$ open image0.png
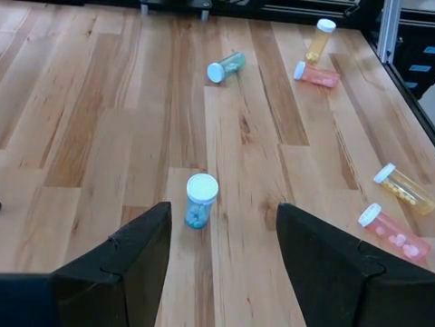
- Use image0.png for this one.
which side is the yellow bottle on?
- Right
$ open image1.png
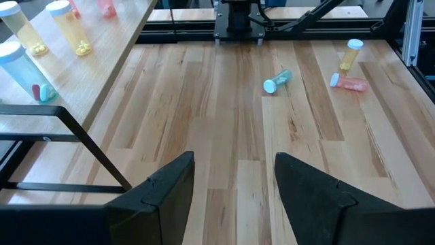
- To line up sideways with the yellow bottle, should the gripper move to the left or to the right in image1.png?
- Left
